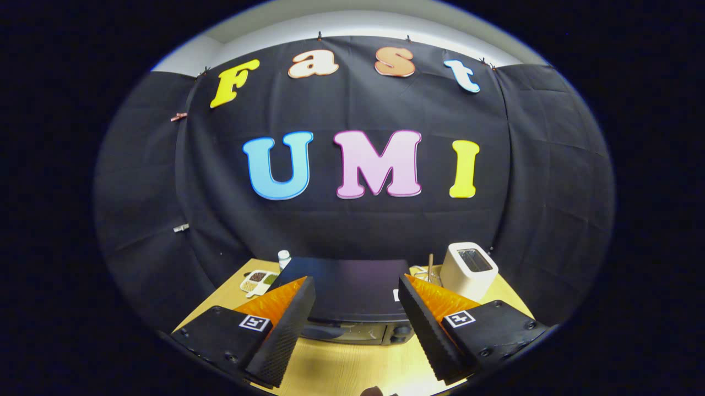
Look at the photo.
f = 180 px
what depth is the white slot toaster near (468, 270) at
(in centimeters) Digits only.
41.3
Can you tell how far point (438, 269) is from the camera in centimeters? Digits only.
65.5
What distance is point (226, 238) from the camera at in centimeters? Digits only.
78.7
Let me check the distance from point (286, 159) to the white slot toaster near (468, 270). (in centimeters) Digits only.
84.9
How far is point (353, 245) to point (226, 238) in centimeters? Digits only.
70.3
How far into the scene is point (380, 226), counting from the camera in centimeters? Digits only.
83.5
What depth does the camera see point (353, 245) at in centimeters? Digits only.
86.0
Relative to the camera, is point (313, 252) farther off than point (286, 159)? Reply YES or NO.
YES
